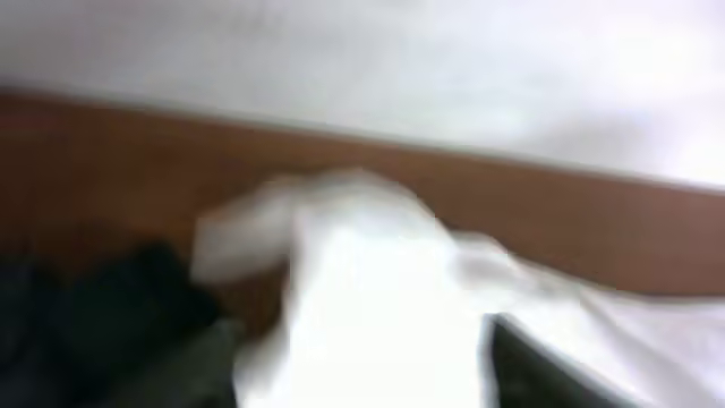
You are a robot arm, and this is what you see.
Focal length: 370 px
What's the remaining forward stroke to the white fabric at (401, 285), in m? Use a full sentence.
The axial distance from the jaws to the white fabric at (401, 285) is 0.208 meters.
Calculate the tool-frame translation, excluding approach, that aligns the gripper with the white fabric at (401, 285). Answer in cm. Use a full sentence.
The sideways and vertical offset from the gripper's axis to the white fabric at (401, 285) is 3.6 centimeters to the right and 14.8 centimeters down.
